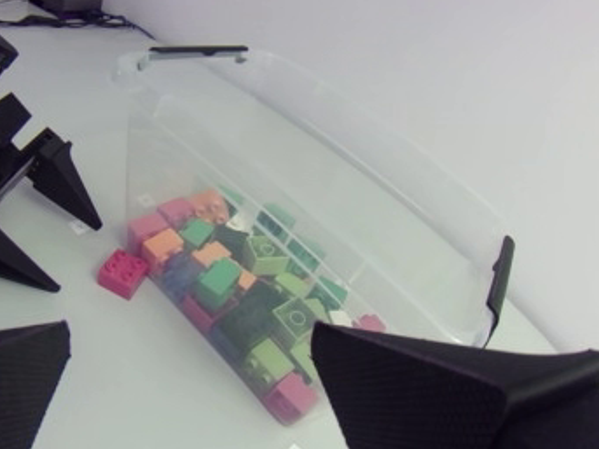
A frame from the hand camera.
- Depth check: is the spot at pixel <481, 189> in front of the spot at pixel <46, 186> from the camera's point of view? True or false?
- False.
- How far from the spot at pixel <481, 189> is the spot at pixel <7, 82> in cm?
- About 75.8 cm.
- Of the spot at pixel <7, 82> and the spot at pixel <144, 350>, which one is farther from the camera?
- The spot at pixel <7, 82>.
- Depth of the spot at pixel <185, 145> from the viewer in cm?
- About 20.8 cm.
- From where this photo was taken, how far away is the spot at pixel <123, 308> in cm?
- About 29.5 cm.
